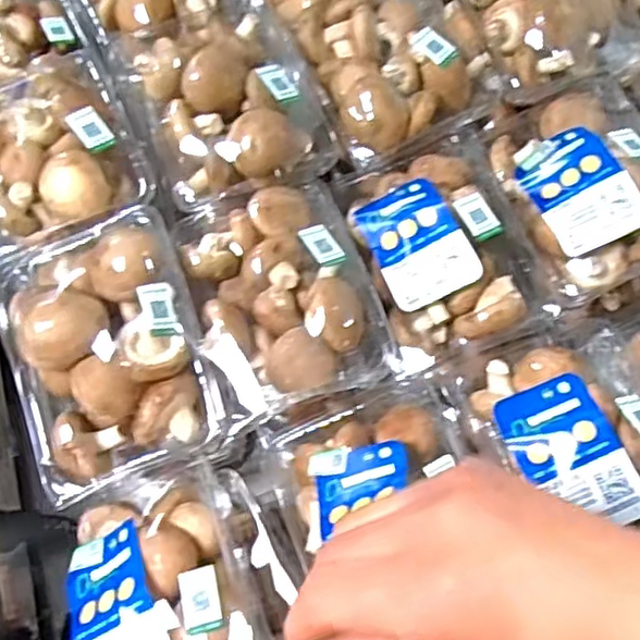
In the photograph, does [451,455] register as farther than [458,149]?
No

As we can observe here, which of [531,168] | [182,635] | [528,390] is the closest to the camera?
[182,635]

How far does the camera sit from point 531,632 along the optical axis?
198 millimetres

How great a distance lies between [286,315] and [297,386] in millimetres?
51

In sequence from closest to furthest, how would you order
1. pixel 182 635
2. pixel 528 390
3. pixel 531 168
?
pixel 182 635, pixel 528 390, pixel 531 168

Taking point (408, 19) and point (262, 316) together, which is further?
point (408, 19)

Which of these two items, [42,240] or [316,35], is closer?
[42,240]

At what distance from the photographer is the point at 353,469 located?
430 mm

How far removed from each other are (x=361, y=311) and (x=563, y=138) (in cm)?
19.7

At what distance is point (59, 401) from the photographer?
46.1 cm

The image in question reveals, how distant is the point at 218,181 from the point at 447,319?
7.58 inches

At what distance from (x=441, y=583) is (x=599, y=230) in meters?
0.333

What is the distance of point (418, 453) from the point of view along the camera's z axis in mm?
444

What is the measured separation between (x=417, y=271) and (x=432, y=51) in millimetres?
181

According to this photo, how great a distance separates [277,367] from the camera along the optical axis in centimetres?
44.5

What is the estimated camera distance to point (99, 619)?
15.86 inches

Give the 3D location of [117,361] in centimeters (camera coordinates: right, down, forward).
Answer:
(-12.5, 2.6, 42.8)

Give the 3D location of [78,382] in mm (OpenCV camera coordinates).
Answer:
(-150, 39, 432)

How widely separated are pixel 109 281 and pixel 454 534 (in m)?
0.308

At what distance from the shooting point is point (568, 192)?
0.482 meters

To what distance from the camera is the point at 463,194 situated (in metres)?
0.510

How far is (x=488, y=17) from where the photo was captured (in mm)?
557

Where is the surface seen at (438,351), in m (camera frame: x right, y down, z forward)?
(0.084, 0.022, 0.491)
